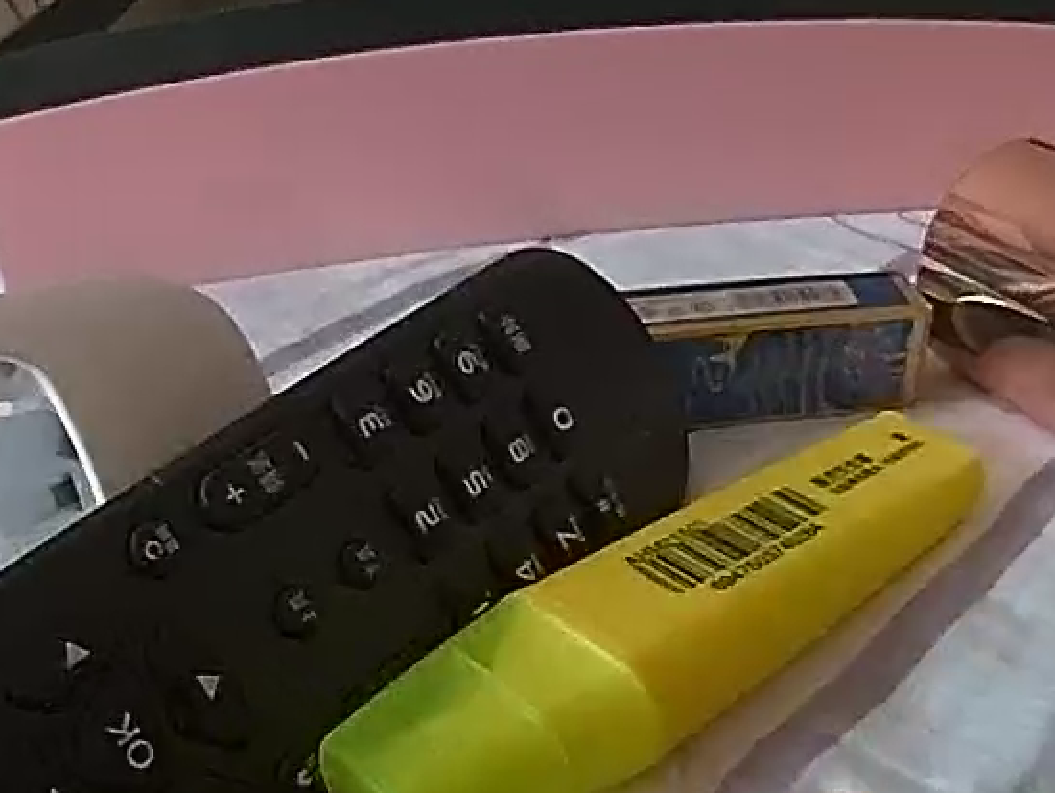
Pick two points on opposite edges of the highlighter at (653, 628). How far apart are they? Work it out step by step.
Physical size ≈ 2.4 cm
Endpoints: (599, 552), (719, 719)
Size in pixels = sqrt((719 - 599)^2 + (719 - 552)^2) = 206 px
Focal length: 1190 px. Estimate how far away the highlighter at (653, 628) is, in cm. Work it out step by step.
Depth = focal length * physical size / size in pixels = 1190 * 2.4 / 206 = 13.9 cm
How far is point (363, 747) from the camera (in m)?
0.115
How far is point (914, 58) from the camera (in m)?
0.246
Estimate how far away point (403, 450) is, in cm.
13.7
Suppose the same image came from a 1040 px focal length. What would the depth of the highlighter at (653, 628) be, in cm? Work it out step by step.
Depth = focal length * physical size / size in pixels = 1040 * 2.4 / 206 = 12.1 cm
